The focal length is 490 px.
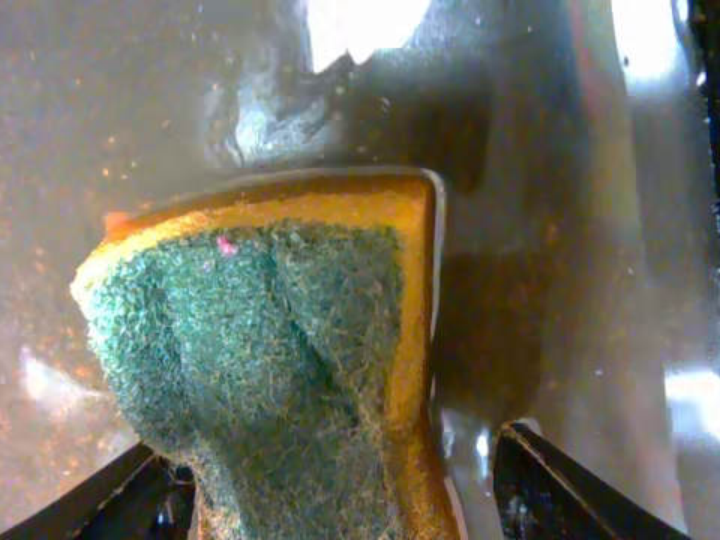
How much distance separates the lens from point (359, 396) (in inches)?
2.89

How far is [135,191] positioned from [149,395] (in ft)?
0.12

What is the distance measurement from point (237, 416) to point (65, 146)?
5.6 centimetres

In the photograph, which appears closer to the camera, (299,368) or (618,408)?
(299,368)

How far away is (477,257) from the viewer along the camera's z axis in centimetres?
8.6

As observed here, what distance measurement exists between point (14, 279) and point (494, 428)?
0.323ft

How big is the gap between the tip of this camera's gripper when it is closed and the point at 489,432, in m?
0.03

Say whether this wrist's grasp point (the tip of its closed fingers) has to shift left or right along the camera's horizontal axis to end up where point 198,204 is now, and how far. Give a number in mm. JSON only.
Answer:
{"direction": "left", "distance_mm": 25}

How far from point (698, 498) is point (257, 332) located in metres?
0.09

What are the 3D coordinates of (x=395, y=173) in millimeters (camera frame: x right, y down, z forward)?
(6, -16, 82)

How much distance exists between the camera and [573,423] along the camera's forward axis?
95 millimetres

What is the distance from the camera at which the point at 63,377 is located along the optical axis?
9.9 cm

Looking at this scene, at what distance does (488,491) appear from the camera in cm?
10.1

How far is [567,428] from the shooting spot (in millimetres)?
95

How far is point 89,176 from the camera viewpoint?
85 mm

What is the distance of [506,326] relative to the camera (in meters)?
0.09

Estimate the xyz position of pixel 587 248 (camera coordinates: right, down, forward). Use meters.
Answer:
(0.039, -0.004, 0.085)

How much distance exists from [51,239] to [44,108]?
0.077 feet

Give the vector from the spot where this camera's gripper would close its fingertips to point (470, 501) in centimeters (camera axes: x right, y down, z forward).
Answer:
(2.6, 1.4, 0.7)

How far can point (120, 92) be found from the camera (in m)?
0.08

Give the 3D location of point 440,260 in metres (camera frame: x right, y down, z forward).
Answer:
(0.014, -0.002, 0.086)

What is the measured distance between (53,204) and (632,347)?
109 millimetres

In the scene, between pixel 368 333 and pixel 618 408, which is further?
pixel 618 408
